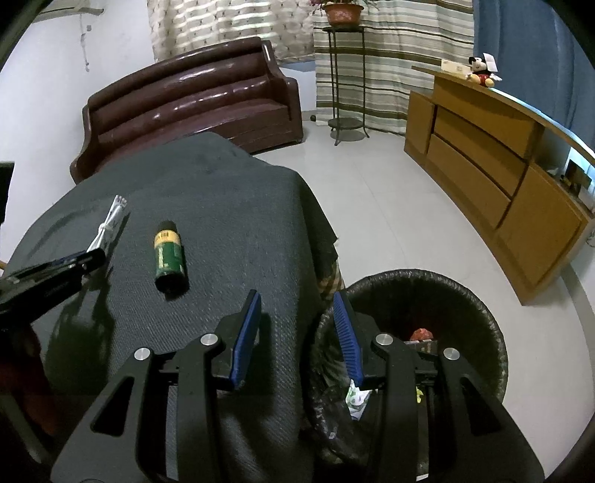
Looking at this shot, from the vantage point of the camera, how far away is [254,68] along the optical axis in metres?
1.54

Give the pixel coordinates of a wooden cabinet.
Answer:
(494, 163)

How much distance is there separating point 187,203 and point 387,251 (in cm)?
82.8

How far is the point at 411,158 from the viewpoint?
1409mm

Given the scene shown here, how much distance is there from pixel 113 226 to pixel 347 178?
1.24 m

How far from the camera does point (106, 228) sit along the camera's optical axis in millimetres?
183

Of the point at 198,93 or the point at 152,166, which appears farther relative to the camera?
the point at 198,93

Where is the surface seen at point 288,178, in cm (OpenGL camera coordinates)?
(-1.1, 6.5, -23.4)

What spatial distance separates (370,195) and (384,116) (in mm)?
983

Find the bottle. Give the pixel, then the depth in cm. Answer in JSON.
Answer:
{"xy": [168, 258], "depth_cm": 14.5}

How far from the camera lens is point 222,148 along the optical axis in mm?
389

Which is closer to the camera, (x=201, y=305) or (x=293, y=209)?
(x=201, y=305)

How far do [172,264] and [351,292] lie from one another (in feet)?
0.60

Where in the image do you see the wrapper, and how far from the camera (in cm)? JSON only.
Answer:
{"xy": [109, 226], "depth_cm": 18.8}

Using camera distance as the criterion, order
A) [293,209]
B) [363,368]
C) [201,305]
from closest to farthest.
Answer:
1. [363,368]
2. [201,305]
3. [293,209]

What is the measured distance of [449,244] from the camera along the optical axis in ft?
2.84

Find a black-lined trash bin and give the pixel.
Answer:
(479, 297)

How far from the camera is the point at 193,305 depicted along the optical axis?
0.456ft

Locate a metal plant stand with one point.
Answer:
(347, 29)

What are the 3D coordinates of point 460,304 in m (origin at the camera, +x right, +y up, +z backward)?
(0.206, -0.081, -0.230)

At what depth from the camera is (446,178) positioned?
106.1 cm

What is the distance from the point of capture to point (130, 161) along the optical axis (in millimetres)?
411
